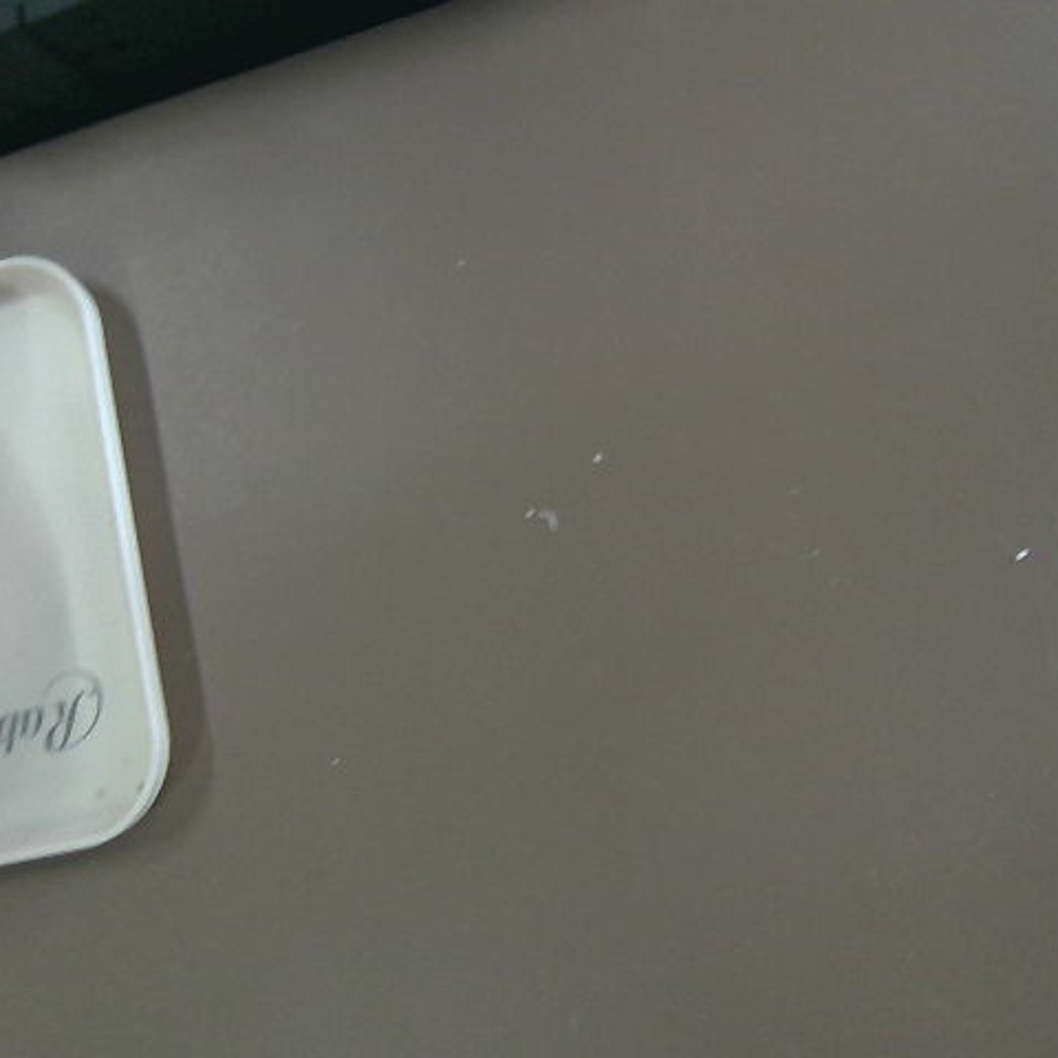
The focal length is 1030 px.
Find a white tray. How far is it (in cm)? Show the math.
Location: (27, 717)
Opposite edges: (27, 258), (27, 858)
Size in the image = 858 - 258 = 600 px
Actual size ≈ 21.9 cm
Depth = focal length · actual size / size in the image = 1030 · 21.9 / 600 = 37.6 cm
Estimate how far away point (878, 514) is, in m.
0.310
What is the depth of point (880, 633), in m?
0.307
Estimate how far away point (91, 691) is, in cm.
36.5
